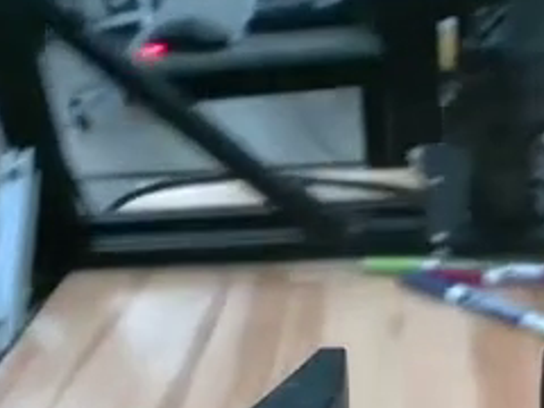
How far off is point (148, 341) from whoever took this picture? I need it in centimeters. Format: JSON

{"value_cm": 51.9}

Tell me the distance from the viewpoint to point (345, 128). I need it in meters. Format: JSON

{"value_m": 1.023}

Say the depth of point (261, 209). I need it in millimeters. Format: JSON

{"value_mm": 631}

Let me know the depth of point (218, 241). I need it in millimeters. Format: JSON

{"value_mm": 610}

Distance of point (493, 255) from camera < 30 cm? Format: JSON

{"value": false}

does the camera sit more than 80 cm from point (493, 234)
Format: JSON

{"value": false}

